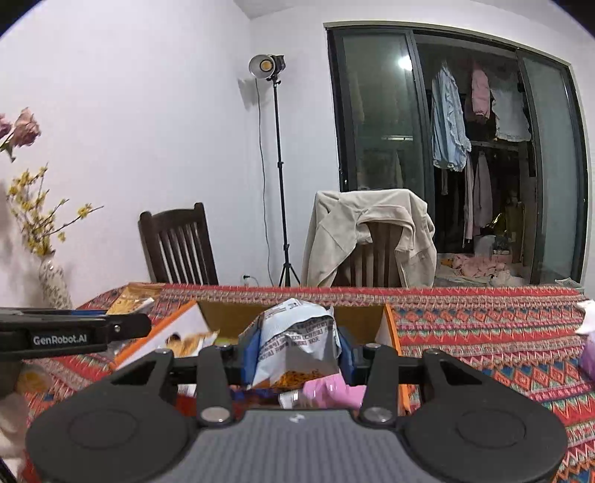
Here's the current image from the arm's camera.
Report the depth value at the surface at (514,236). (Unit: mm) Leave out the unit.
2902
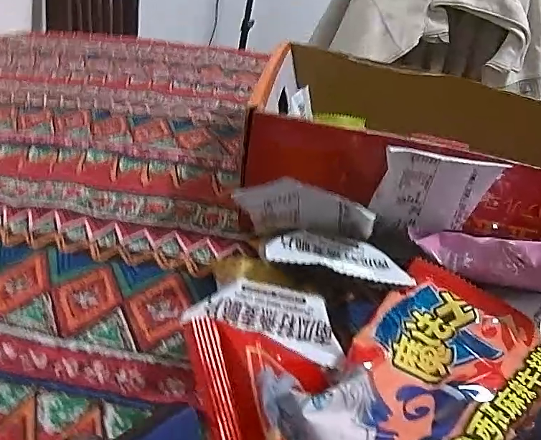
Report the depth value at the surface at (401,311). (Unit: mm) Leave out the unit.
196
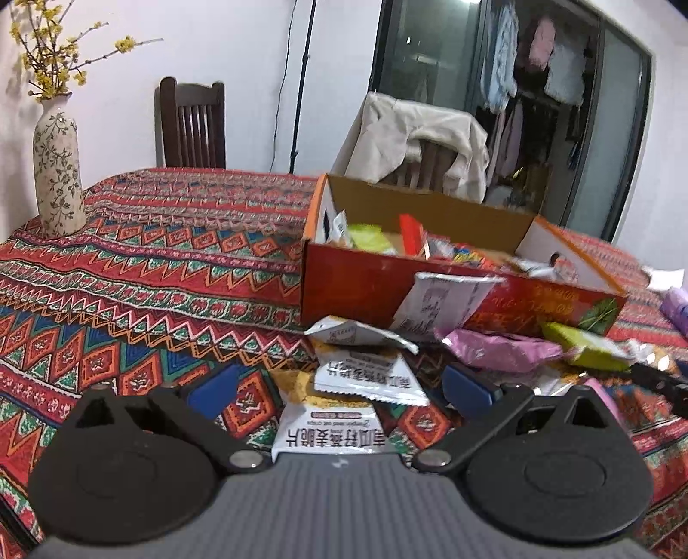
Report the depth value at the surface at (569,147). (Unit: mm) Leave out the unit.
2776
